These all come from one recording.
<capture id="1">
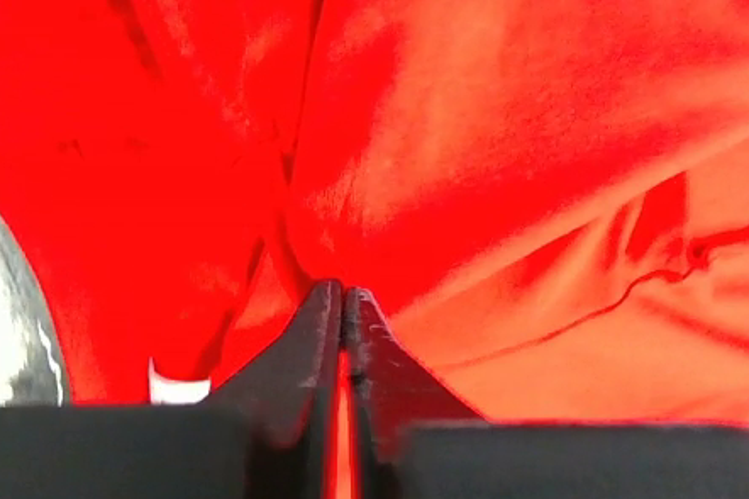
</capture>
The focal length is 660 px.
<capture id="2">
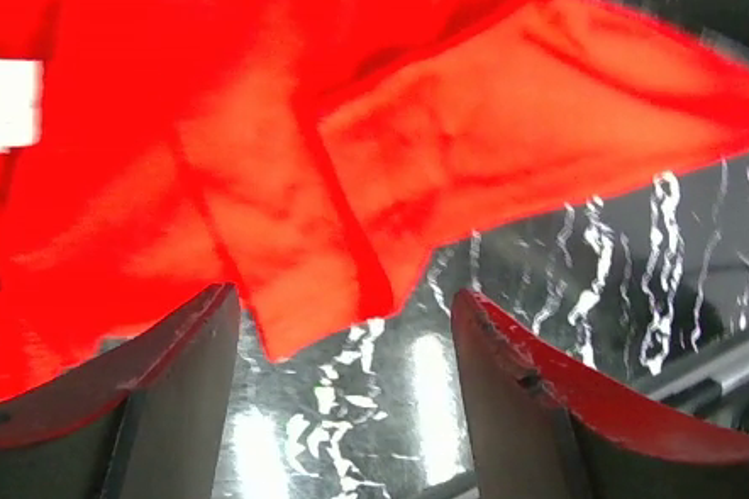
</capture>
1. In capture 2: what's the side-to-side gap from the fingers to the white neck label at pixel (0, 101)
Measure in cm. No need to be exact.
My estimate is 10 centimetres to the left.
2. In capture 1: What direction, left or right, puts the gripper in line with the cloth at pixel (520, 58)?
It's right for the cloth at pixel (520, 58).
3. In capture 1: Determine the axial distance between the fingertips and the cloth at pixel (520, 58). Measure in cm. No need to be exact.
8 centimetres along the approach axis.
